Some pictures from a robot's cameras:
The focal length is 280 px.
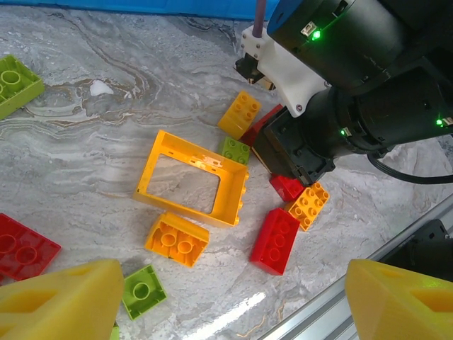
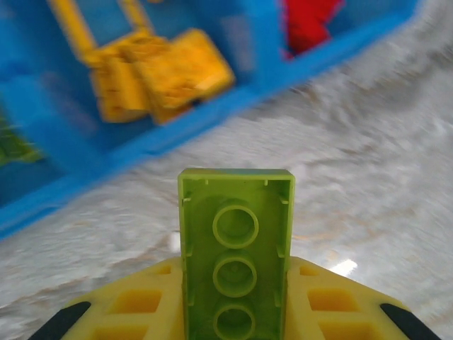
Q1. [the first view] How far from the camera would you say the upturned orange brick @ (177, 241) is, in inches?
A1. 9.6 inches

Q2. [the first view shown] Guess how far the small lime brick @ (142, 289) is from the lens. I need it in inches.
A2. 8.9 inches

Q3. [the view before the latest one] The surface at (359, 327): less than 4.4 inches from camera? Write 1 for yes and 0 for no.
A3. 1

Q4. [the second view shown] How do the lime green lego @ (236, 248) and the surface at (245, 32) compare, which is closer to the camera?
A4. The lime green lego @ (236, 248)

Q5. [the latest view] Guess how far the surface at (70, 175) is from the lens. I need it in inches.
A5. 7.8 inches

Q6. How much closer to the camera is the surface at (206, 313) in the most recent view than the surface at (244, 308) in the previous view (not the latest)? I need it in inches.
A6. 7.4 inches

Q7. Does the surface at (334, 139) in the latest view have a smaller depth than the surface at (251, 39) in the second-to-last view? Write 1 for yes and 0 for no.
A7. 0

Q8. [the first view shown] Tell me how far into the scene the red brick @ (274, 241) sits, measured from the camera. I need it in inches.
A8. 11.4 inches

